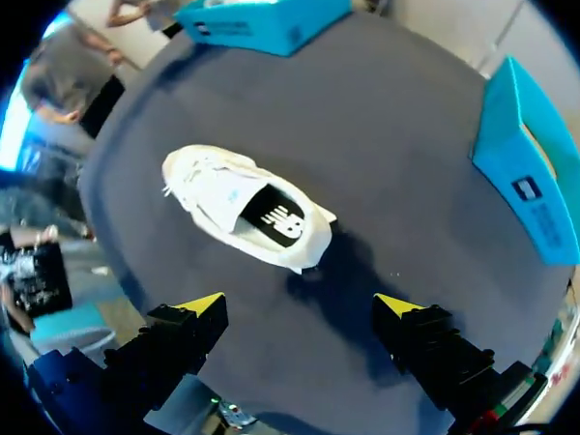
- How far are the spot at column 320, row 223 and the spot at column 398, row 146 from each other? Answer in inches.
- 7.9 inches
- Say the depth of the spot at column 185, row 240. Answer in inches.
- 12.6 inches
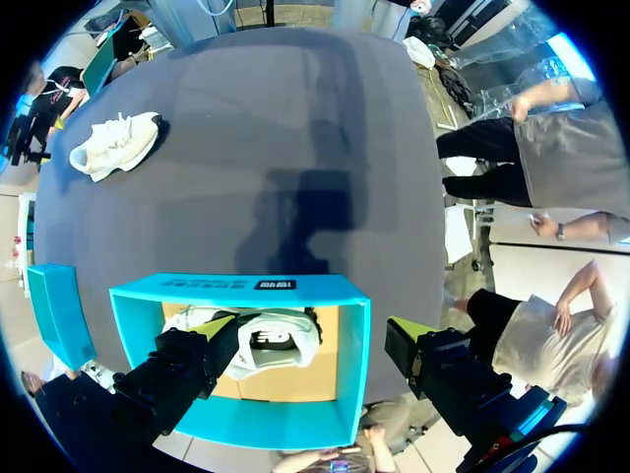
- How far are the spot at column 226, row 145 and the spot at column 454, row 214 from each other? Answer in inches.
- 56.3 inches
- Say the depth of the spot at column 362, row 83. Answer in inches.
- 14.0 inches
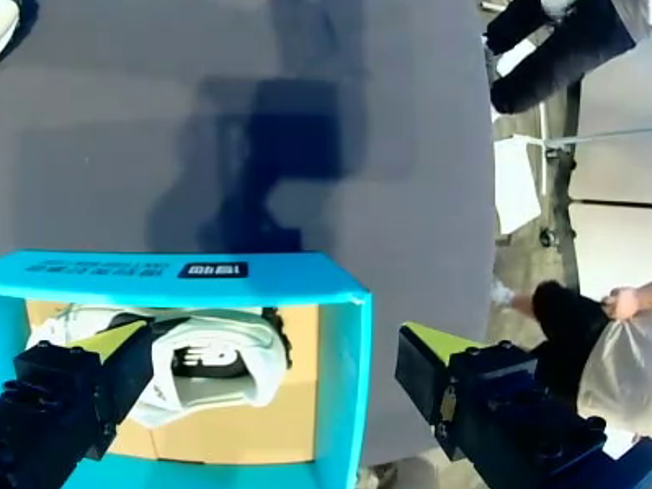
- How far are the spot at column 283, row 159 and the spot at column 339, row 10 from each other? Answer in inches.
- 7.5 inches
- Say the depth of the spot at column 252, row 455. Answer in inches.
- 15.3 inches
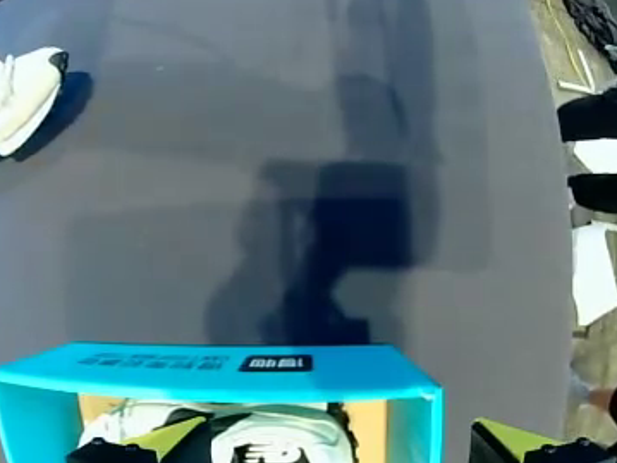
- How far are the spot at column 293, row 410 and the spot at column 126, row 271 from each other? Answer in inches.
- 8.9 inches
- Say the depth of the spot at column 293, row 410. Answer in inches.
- 11.0 inches
